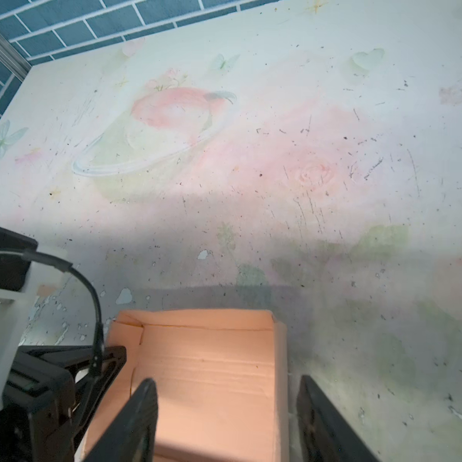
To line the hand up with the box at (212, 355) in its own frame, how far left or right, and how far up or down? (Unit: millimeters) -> left by 7mm; down by 106mm
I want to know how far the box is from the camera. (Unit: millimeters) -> around 238mm
